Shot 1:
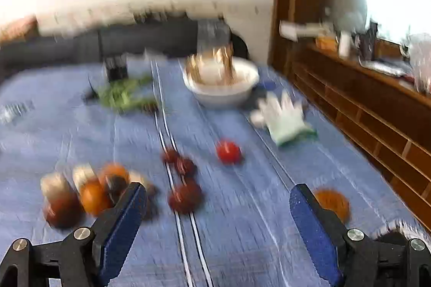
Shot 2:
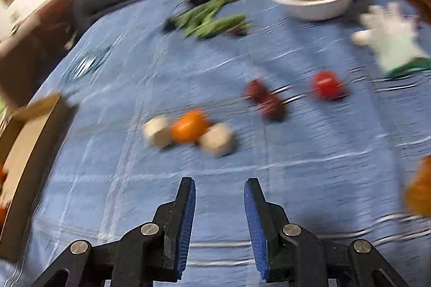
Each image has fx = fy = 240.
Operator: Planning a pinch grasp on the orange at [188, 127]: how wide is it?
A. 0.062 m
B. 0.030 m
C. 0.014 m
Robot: B. 0.030 m
